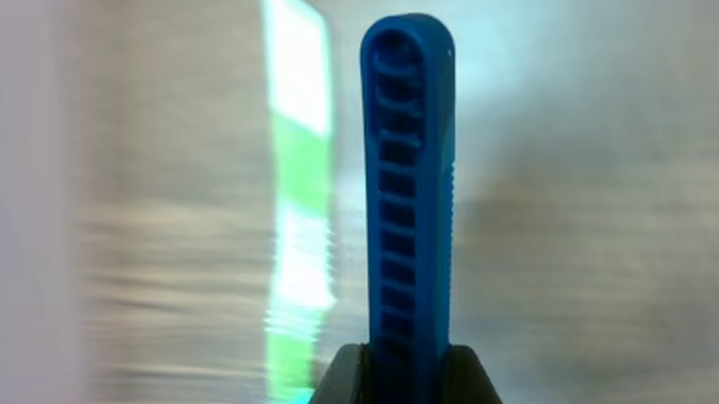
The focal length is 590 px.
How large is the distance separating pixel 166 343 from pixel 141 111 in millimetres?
96

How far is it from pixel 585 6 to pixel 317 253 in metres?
0.137

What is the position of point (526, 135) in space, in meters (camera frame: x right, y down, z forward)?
(0.062, -0.025, 0.214)

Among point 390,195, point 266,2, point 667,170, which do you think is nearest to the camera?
point 390,195

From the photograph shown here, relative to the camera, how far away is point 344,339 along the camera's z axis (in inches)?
9.40

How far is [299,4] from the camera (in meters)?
0.224

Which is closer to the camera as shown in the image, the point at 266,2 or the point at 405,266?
the point at 405,266

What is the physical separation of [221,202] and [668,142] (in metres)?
0.172

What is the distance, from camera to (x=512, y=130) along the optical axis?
0.705ft

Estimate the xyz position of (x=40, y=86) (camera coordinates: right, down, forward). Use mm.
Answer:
(-131, -48, 250)

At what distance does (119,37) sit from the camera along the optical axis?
24.1 centimetres

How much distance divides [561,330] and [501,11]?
4.77 inches

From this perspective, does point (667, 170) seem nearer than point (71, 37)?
Yes

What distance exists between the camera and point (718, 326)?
0.687 ft

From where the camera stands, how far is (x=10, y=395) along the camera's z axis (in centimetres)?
27.2

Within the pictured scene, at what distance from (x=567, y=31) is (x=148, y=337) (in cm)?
20.7

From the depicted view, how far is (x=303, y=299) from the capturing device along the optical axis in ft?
0.786

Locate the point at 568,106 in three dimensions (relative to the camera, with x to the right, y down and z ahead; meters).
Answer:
(0.077, -0.035, 0.209)

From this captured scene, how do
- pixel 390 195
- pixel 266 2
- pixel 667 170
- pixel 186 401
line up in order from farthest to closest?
pixel 186 401
pixel 266 2
pixel 667 170
pixel 390 195

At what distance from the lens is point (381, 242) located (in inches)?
3.16

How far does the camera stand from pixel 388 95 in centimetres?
7.3

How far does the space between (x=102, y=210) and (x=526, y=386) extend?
185 mm
